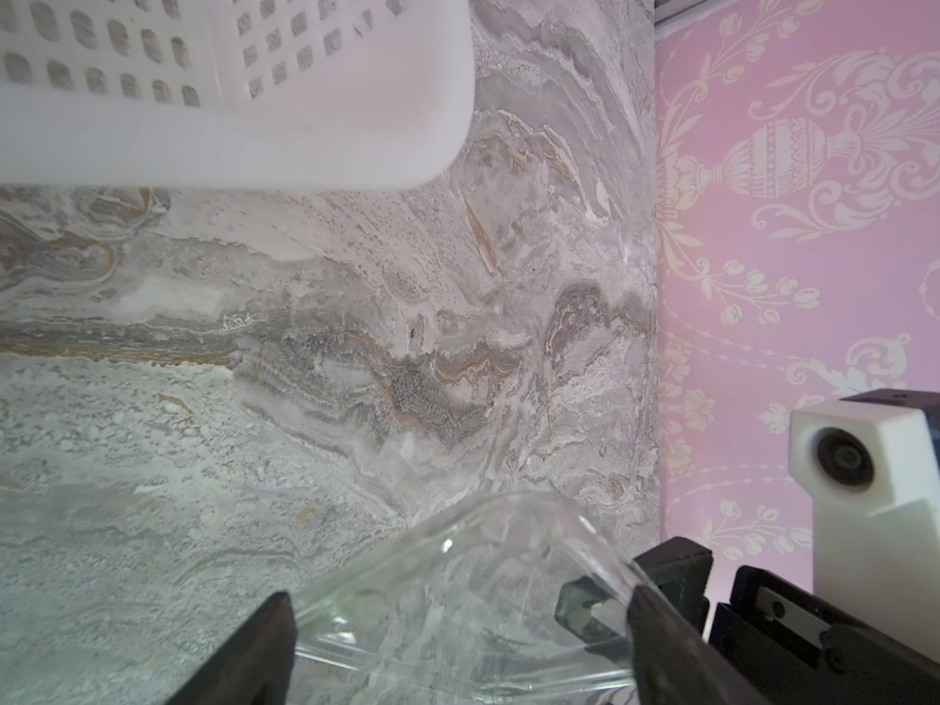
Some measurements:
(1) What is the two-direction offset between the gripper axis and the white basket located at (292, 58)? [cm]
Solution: Left 6 cm and up 11 cm
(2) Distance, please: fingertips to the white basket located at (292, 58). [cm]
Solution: Roughly 18 cm
